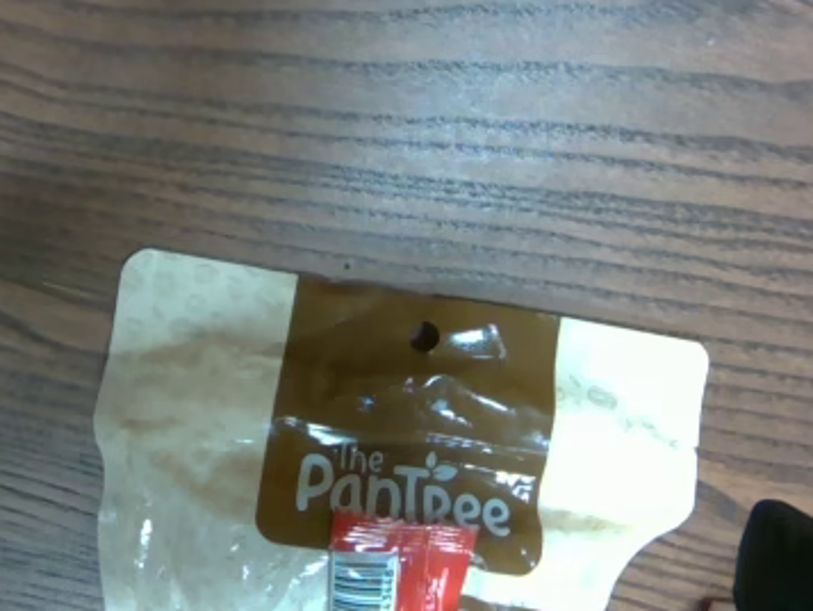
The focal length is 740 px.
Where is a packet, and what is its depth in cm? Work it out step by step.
Pixel: (313, 400)
Edge pixels: (105, 464), (638, 548)
Size in the image = √((638 − 105)² + (548 − 464)²) = 540 px
Real size ≈ 13.8 cm
Depth = focal length × real size ÷ size in the image = 740 × 13.8 ÷ 540 = 18.9 cm
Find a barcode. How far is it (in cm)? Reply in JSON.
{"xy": [363, 573], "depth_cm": 17.2}
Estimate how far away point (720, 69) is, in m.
0.186
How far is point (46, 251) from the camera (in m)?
0.185
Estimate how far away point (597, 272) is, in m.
0.195
